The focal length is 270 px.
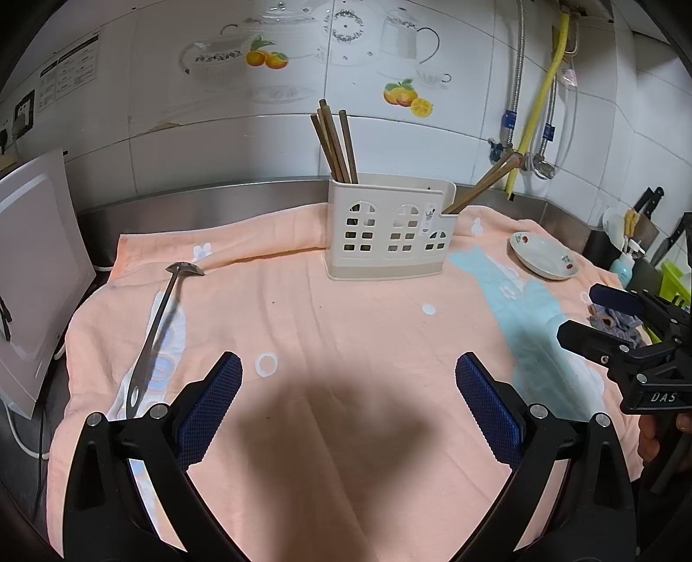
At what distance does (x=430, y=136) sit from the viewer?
428 millimetres

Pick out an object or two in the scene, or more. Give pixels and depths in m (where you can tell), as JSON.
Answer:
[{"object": "long metal ladle", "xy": [156, 329], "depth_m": 0.242}, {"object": "white appliance", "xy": [30, 277]}, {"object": "towel", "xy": [346, 324], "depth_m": 0.311}, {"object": "cream utensil holder", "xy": [389, 236], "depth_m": 0.353}, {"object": "white saucer", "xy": [543, 262], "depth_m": 0.484}]

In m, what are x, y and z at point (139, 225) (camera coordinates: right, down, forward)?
(-0.354, -0.091, 0.341)

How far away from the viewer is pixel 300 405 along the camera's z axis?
0.720ft

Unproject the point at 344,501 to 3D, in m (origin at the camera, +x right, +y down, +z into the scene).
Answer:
(-0.003, 0.170, 0.151)

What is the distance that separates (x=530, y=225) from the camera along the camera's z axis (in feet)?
1.80

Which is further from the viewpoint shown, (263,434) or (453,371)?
(453,371)

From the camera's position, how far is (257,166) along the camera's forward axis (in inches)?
15.12

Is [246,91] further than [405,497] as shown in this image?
Yes

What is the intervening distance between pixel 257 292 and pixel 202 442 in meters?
0.28

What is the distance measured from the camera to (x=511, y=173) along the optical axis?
1.668ft

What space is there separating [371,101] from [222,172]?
26.9 centimetres

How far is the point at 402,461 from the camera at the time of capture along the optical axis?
0.598ft

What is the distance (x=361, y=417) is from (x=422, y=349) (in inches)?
4.41

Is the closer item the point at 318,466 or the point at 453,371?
the point at 318,466

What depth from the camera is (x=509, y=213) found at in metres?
0.56

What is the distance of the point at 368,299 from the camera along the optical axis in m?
0.35

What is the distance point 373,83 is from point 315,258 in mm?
307
